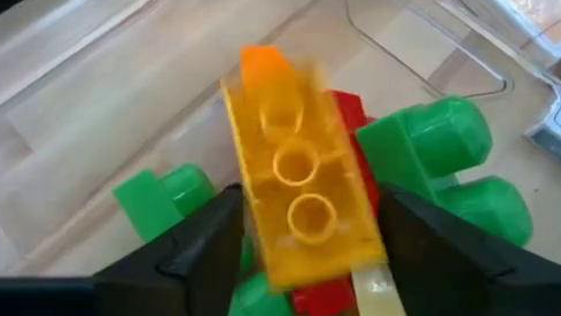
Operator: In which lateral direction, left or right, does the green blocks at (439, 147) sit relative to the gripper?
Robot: Right.
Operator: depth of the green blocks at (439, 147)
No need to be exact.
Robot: About 13 cm.
